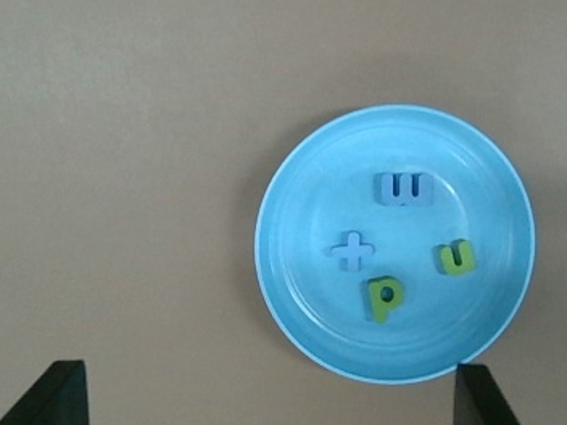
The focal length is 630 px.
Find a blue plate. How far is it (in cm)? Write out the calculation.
Position in the image: (395, 232)
Endpoints: (255, 243), (533, 243)
Span in the image = 533 - 255 = 278 px
Real span ≈ 19.9 cm
Depth = focal length * real span / span in the image = 630 * 19.9 / 278 = 45.1 cm
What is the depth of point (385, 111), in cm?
43.4
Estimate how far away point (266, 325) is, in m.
0.465
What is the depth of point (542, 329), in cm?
47.8
